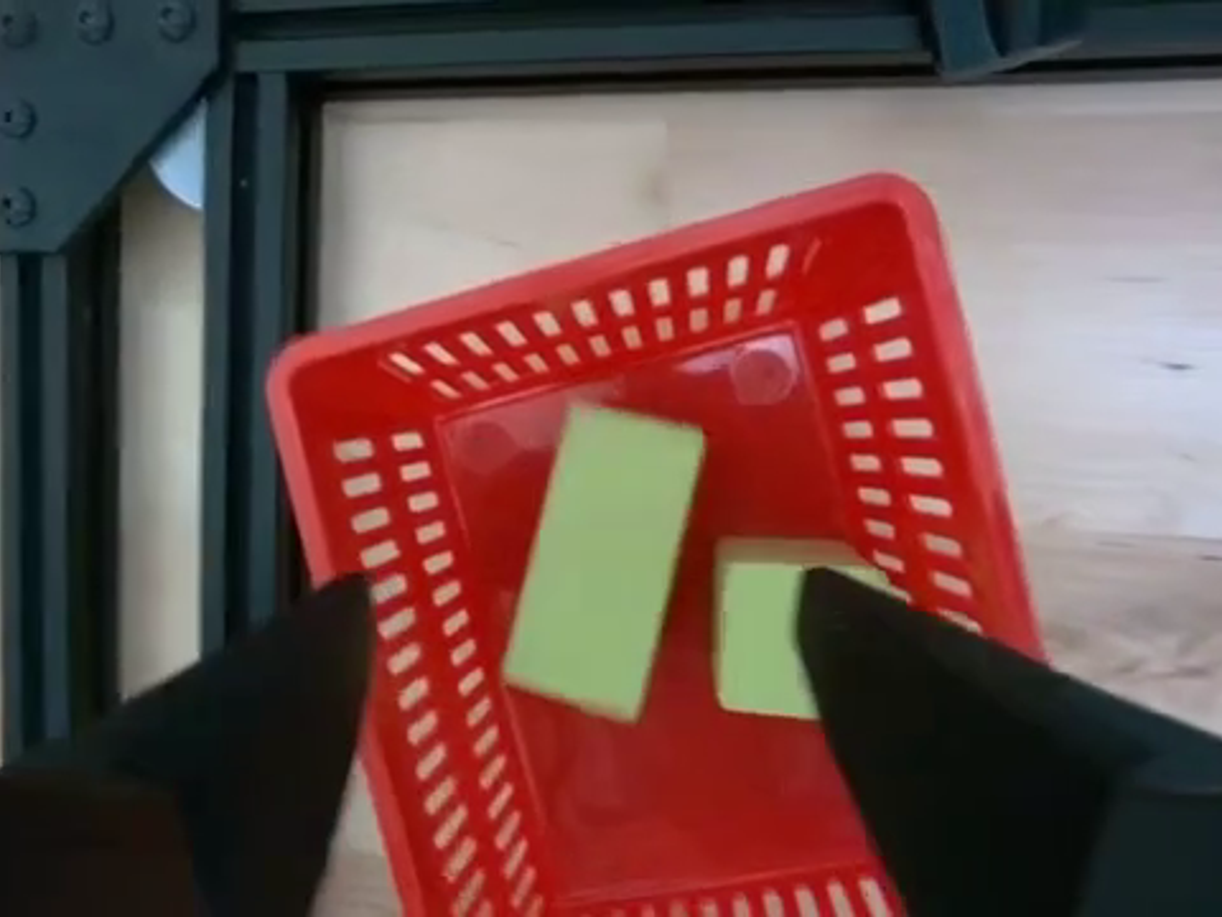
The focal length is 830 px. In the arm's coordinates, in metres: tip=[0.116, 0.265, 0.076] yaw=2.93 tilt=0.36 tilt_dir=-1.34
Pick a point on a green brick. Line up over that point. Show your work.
Green brick: at (602, 561)
Where the gripper would land: (604, 553)
Offset right in the image ≈ -0.001 m
Offset up in the image ≈ -0.001 m
Image right, in the arm's axes = (cos(yaw), sin(yaw)) = (cos(2.93), sin(2.93)) = (-0.978, 0.210)
Image up, in the arm's axes = (-sin(yaw), cos(yaw)) = (-0.210, -0.978)
Move = offset right · image right + offset up · image up = -0.001 · (-0.978, 0.210) + (-0.001) · (-0.210, -0.978) = (0.001, 0.001) m
Target = tip + move = (0.116, 0.265) + (0.001, 0.001) = (0.117, 0.266) m
Distance to move = √(0.001² + 0.001²) = 0.001 m
Already lined up (within 0.02 m)? 0.001 < 0.02, so yes
